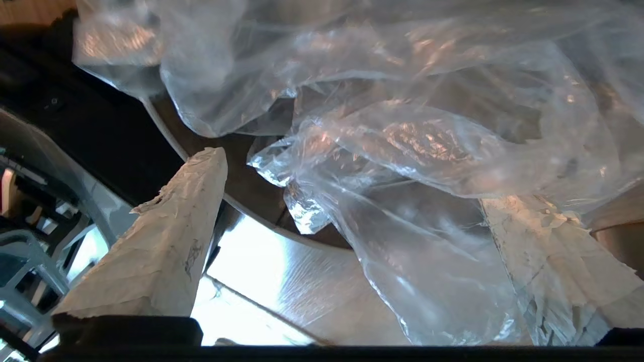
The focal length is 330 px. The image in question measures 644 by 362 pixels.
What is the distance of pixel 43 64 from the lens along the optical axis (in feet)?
1.280

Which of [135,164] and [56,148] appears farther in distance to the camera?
[135,164]

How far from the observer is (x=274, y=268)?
0.873 meters

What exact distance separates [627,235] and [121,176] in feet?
2.145

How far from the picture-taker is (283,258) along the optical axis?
0.844 meters

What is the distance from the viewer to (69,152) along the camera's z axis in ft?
1.160

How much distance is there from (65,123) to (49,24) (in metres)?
0.204

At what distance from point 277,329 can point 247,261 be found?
0.951 ft

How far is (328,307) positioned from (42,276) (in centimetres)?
62.2

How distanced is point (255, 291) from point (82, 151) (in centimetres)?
69.0

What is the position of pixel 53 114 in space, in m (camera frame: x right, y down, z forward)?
(-0.300, -0.076, 0.359)

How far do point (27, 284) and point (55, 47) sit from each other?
378mm

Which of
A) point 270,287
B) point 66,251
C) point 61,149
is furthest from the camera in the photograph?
point 270,287

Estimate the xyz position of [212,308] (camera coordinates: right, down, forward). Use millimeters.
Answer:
(-358, 411, 1058)

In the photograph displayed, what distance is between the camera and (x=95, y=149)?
375mm

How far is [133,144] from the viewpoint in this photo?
413 millimetres

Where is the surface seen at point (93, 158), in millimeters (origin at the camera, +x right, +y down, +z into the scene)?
(-263, -28, 371)

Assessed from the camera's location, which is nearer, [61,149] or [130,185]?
[61,149]

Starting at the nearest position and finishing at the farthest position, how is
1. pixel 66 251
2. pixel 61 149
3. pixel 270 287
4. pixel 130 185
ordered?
pixel 61 149 → pixel 130 185 → pixel 66 251 → pixel 270 287

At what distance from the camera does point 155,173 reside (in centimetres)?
43.6

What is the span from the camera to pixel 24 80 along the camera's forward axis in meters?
0.361

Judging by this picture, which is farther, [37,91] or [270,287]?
[270,287]

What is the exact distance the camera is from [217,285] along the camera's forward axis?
1.002 metres
